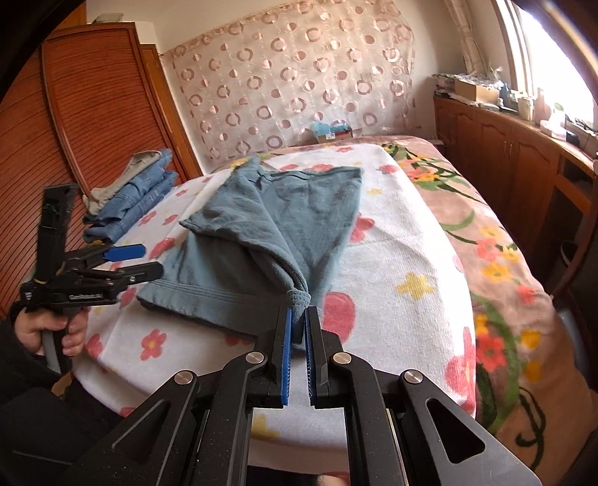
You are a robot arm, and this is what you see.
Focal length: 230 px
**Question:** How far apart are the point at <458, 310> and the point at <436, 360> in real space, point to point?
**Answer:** Around 5.3 centimetres.

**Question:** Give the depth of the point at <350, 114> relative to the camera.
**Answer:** Around 179.9 centimetres.

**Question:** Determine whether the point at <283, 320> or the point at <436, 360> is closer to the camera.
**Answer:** The point at <283, 320>.

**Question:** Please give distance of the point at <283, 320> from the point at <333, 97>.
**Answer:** Around 222.9 centimetres.

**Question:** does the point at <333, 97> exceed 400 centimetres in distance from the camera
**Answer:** No.

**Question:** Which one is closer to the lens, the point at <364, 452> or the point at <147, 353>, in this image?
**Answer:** The point at <364, 452>.

